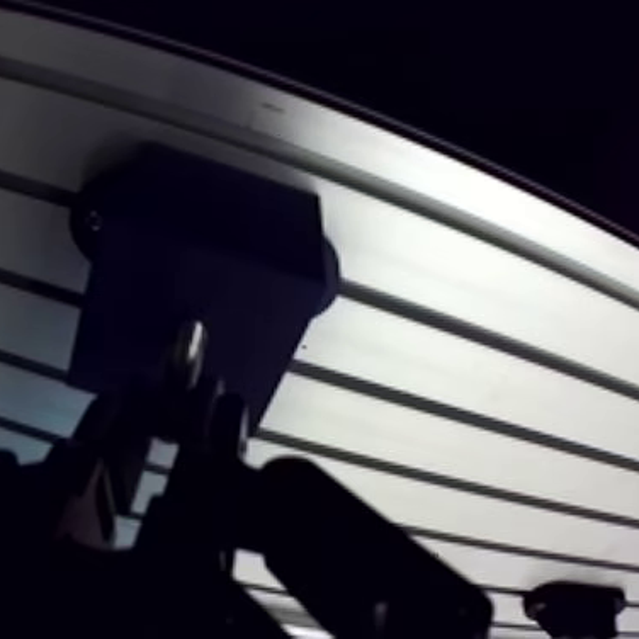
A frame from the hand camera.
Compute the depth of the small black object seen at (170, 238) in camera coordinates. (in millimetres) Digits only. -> 199
